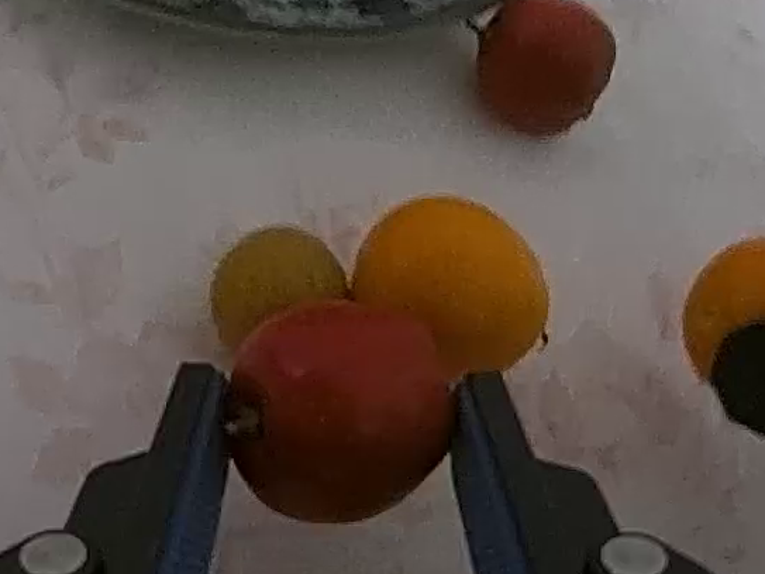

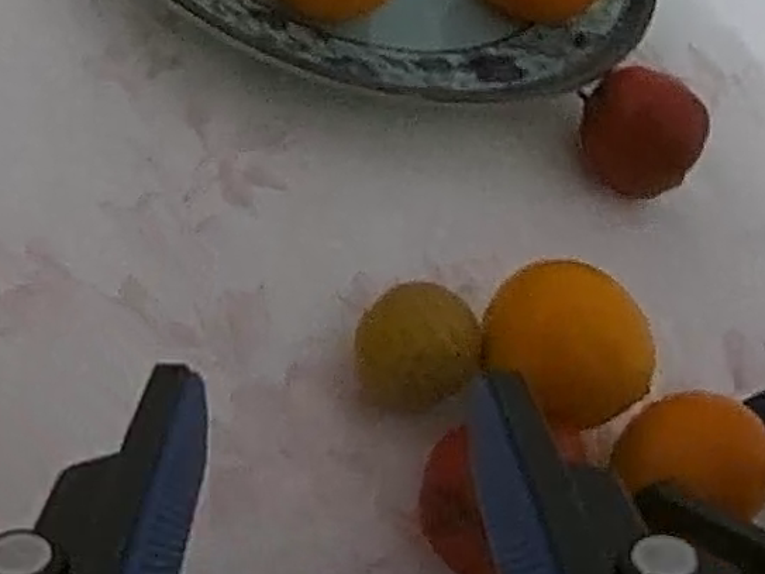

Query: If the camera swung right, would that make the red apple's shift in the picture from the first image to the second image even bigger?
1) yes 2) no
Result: 2
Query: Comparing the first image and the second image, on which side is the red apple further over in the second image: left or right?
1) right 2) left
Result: 1
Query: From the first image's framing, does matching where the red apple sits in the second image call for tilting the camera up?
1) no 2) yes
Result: 1
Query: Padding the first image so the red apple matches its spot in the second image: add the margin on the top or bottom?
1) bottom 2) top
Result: 1
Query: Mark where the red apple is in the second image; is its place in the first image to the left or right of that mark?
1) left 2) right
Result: 1
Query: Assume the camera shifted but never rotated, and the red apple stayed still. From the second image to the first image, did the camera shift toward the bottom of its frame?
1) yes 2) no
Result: 2
